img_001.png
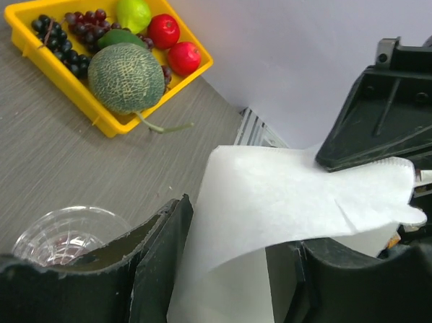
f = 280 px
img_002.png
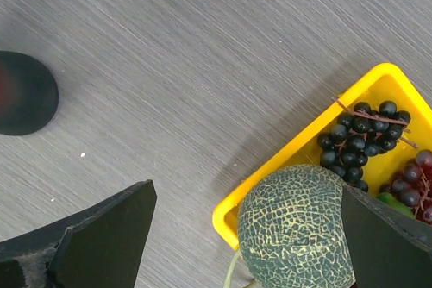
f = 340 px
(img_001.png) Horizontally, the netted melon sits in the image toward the left.
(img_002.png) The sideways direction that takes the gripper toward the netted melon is right.
